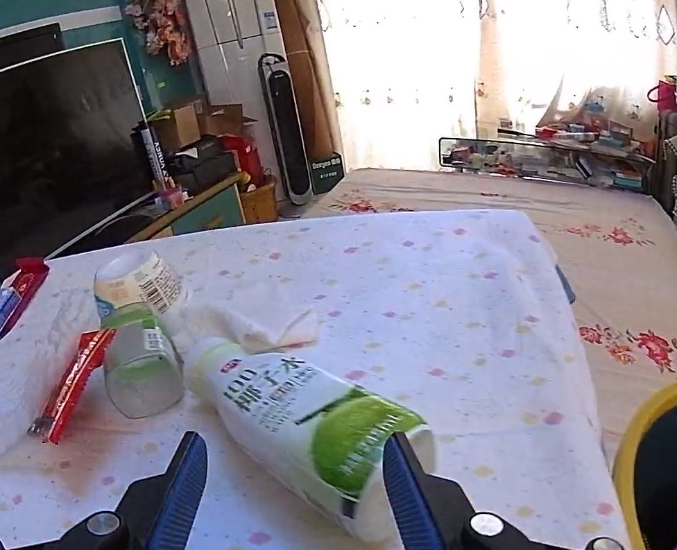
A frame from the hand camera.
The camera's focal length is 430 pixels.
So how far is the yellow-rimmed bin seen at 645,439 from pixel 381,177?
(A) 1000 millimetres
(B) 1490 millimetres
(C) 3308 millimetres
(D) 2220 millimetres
(D) 2220 millimetres
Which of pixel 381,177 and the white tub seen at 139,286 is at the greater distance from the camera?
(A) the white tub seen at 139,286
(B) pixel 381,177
(B) pixel 381,177
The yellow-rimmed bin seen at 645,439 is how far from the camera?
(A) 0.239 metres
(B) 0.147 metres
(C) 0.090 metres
(A) 0.239 metres
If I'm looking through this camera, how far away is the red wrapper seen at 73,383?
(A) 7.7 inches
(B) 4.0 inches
(A) 7.7 inches
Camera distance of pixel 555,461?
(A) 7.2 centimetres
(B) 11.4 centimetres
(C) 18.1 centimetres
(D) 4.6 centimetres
(C) 18.1 centimetres
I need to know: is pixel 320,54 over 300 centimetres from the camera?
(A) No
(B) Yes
(A) No
